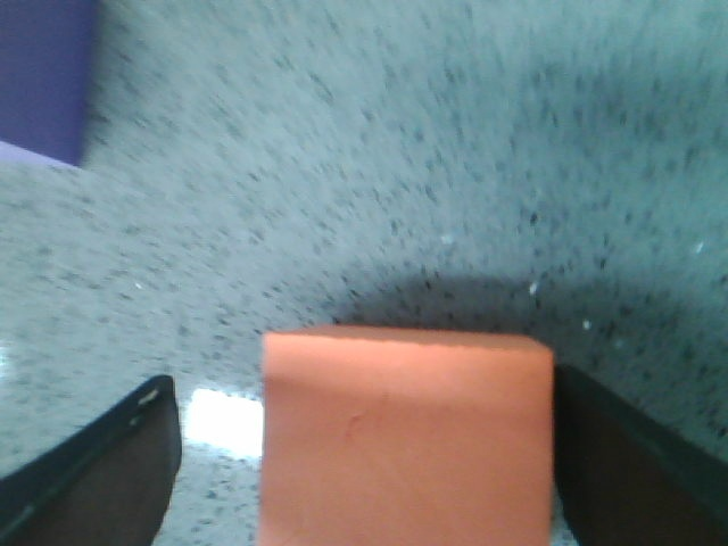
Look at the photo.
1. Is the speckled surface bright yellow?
No, it's greyish green.
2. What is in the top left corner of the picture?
Part of a purple-blue block.
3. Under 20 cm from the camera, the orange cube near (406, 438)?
Yes
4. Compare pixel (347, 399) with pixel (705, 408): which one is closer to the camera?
pixel (347, 399)
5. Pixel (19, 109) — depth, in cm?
16.4
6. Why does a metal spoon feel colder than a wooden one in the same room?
Metal conducts heat away from your hand faster than wood does.
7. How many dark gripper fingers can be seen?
Two.
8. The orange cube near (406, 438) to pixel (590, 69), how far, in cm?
12.4
